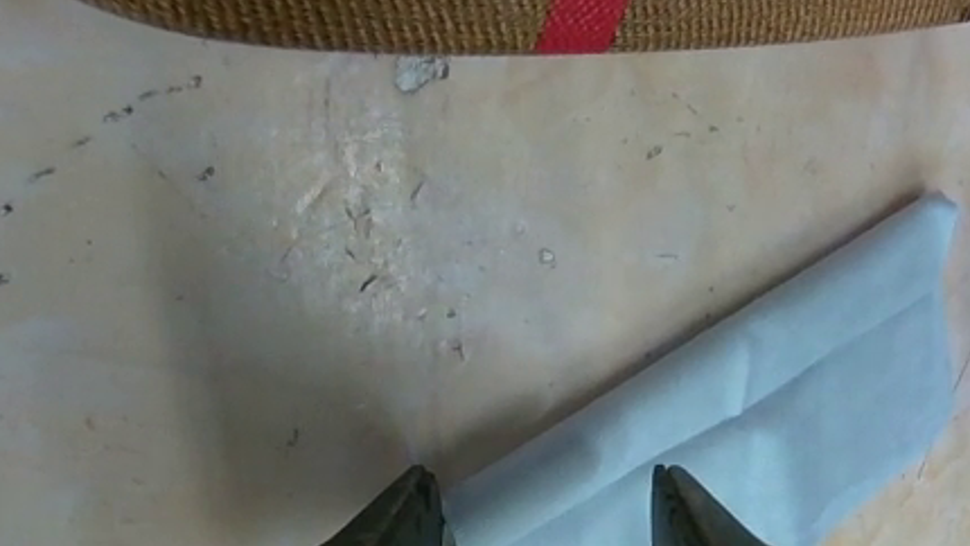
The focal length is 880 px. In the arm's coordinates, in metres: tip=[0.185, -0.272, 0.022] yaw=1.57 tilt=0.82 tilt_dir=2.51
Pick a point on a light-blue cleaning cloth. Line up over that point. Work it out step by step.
Light-blue cleaning cloth: pixel (795, 407)
Going straight down, the gripper lands at: (508, 468)
Gap right in the picture ≈ 0.073 m
Gap up in the picture ≈ 0.000 m
Picture right, in the arm's axes = (cos(yaw), sin(yaw)) = (cos(1.57), sin(1.57)) = (0.001, 1.000)
Picture up, in the arm's axes = (-sin(yaw), cos(yaw)) = (-1.000, 0.001)
Move = gap right * picture right + gap up * picture up = 0.073 * (0.001, 1.000) + 0.000 * (-1.000, 0.001) = (0.000, 0.073) m
Target = tip + move = (0.185, -0.272) + (0.000, 0.073) = (0.185, -0.199) m
Distance to move = sqrt(0.000^2 + 0.073^2) = 0.073 m
Lined up already (within 0.02 m)? 0.073 >= 0.02, so no
